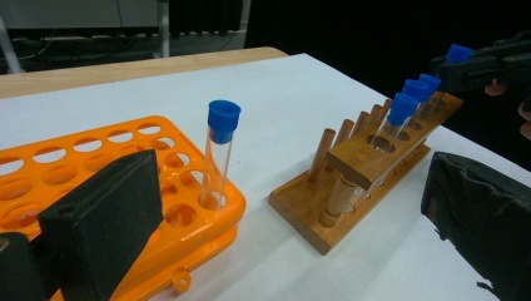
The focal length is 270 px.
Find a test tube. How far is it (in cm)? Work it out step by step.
Position in the image: (223, 109)
Endpoints: (205, 153), (230, 156)
Apparent span = sqrt((230 - 205)**2 + (156 - 153)**2) = 25 px
Physical span ~ 1.4 cm
Distance = focal length * physical span / apparent span = 270 * 1.4 / 25 = 15.1 cm
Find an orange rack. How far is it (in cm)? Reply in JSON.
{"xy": [46, 166], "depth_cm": 17.0}
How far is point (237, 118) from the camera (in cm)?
13.9
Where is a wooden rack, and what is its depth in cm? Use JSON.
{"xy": [348, 159], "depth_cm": 17.8}
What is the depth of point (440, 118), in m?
0.27
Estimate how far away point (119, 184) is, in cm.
6.6
